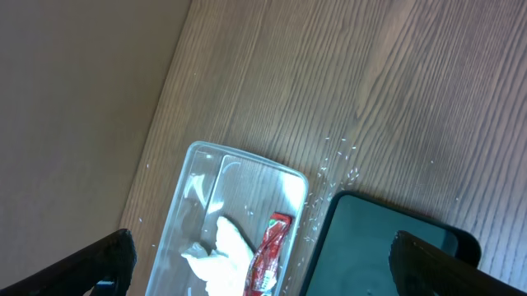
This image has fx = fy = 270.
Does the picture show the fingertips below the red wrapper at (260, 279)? no
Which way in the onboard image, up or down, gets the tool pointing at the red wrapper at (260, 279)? down
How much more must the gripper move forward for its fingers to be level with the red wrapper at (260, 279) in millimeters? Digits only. 213
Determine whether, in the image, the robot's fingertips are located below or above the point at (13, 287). above
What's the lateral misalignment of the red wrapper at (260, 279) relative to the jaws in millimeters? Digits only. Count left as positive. 2
